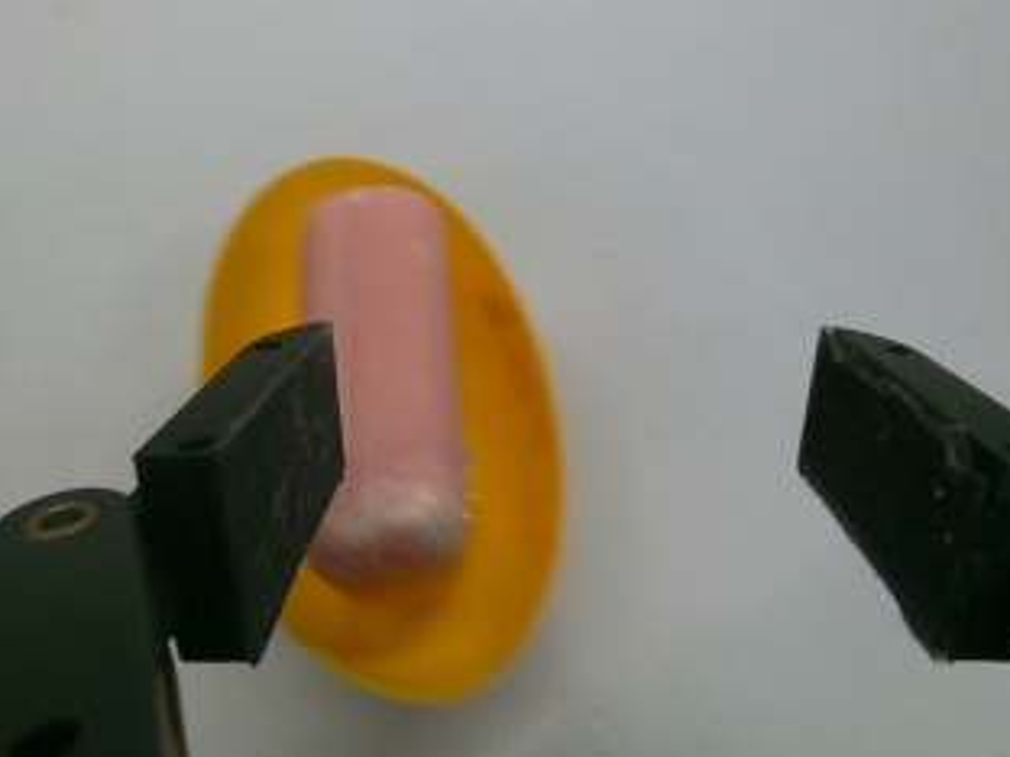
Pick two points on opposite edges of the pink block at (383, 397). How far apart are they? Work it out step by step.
Actual span ≈ 8.0 cm
Edges: (378, 188), (388, 570)
Span in the image = √((388 - 378)² + (570 - 188)²) = 382 px
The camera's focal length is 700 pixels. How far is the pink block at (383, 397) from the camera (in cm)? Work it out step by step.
Depth = focal length · actual span / span in the image = 700 · 8.0 / 382 = 14.7 cm
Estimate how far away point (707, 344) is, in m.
0.23
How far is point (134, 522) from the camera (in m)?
0.07
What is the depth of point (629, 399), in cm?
21.5
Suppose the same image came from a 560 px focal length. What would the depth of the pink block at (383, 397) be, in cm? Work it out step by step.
Depth = focal length · actual span / span in the image = 560 · 8.0 / 382 = 11.7 cm
